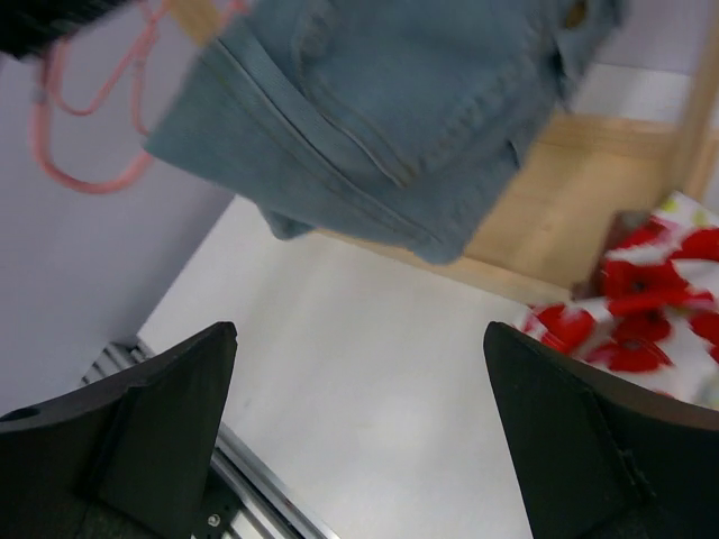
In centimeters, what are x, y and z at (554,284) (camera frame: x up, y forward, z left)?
(-1.2, 50.4, -21.9)

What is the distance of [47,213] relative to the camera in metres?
0.621

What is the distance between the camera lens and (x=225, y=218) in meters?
0.791

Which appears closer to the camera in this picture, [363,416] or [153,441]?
[153,441]

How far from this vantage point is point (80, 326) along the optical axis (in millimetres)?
724

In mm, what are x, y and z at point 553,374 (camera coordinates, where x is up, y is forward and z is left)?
(-22, 97, -42)

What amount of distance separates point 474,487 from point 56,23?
1.608 ft

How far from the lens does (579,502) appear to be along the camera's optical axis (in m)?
0.086

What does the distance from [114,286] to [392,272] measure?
1.590 feet

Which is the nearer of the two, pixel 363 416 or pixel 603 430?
pixel 603 430

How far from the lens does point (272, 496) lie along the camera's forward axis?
54.4cm

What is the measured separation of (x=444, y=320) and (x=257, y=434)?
291 millimetres

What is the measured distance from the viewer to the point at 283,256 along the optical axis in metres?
0.698

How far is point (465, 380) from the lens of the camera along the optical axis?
506 mm

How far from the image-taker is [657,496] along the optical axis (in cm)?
6.3

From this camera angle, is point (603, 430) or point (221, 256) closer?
point (603, 430)

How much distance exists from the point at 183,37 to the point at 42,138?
252 mm
